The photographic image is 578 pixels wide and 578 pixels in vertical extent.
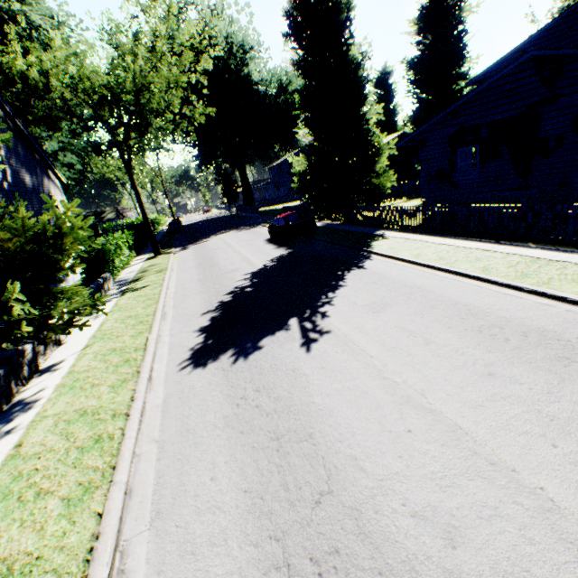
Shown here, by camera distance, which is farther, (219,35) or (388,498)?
(219,35)

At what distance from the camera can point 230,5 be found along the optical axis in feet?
124

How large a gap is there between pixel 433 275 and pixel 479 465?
21.5ft

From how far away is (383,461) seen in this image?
11.8ft

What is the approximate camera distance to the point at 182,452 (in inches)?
171

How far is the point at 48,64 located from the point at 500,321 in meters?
27.8

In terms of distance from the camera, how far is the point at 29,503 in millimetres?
3885

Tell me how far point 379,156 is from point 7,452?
67.8 ft

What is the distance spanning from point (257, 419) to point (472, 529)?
296cm

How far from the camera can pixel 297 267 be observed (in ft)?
41.3

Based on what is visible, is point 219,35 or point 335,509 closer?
point 335,509

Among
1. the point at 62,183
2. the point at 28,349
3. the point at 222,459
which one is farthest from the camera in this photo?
the point at 62,183

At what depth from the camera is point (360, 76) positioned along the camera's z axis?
55.6 feet

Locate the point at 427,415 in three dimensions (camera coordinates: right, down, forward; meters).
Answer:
(1.97, 1.80, 4.11)

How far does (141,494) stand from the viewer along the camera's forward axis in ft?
12.6

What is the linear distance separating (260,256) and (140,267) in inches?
359

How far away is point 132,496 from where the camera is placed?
3830mm

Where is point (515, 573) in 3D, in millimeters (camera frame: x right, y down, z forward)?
(1919, 2409, 2451)

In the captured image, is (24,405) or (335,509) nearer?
(335,509)

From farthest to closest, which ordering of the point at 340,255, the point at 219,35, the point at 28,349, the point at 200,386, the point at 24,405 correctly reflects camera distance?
the point at 219,35, the point at 340,255, the point at 28,349, the point at 24,405, the point at 200,386

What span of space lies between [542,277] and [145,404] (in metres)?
9.54

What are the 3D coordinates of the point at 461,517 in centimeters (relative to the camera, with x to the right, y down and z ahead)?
(173, 229, 290)

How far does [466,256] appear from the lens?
957 centimetres
